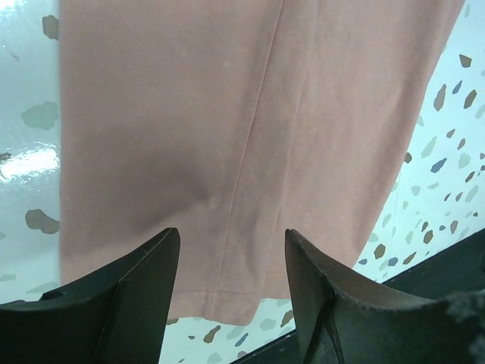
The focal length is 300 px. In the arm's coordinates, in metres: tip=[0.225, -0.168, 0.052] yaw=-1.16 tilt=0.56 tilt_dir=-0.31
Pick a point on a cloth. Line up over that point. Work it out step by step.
Cloth: at (231, 123)
Where the gripper would land: (206, 195)
Offset right in the image ≈ 0.017 m
Offset up in the image ≈ 0.045 m
Image right, in the arm's axes = (cos(yaw), sin(yaw)) = (cos(-1.16), sin(-1.16)) = (0.399, -0.917)
Image up, in the arm's axes = (-sin(yaw), cos(yaw)) = (0.917, 0.399)
Move = offset right × image right + offset up × image up = 0.017 × (0.399, -0.917) + 0.045 × (0.917, 0.399) = (0.048, 0.002) m
Target = tip + move = (0.225, -0.168) + (0.048, 0.002) = (0.273, -0.166) m
Length of the move = √(0.048² + 0.002²) = 0.048 m
Lined up before moving (within 0.02 m)? 0.048 ≥ 0.02, so no
